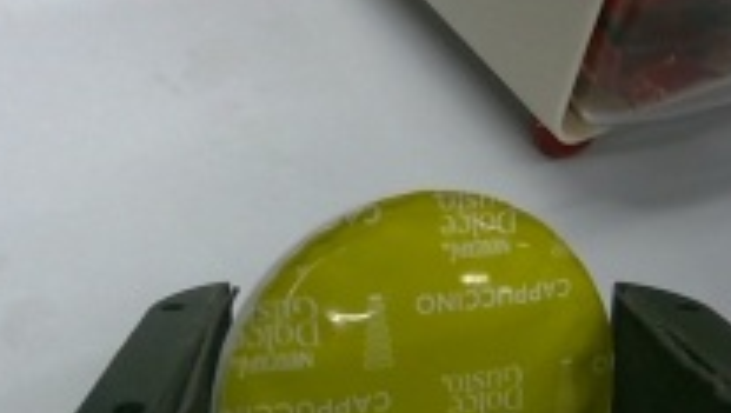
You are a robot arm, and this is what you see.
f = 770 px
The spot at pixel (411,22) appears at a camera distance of 10.1 inches.
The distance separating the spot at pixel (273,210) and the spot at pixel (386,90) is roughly 2.3 inches.
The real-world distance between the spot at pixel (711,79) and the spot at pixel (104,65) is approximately 6.5 inches.
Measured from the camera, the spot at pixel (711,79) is 7.6 inches away.
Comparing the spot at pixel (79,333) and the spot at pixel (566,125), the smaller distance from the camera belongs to the spot at pixel (79,333).
